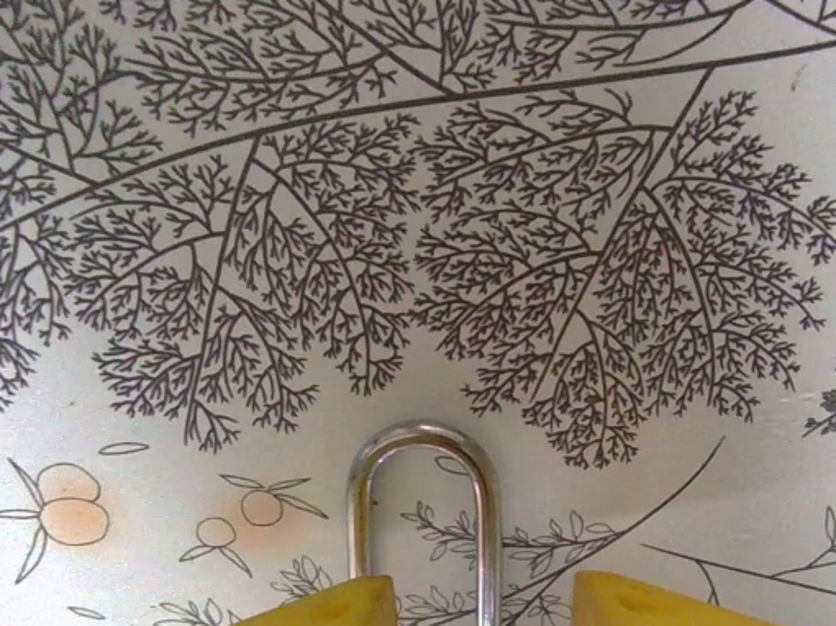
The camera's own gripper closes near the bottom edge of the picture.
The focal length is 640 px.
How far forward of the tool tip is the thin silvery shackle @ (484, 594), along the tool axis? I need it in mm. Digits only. 13
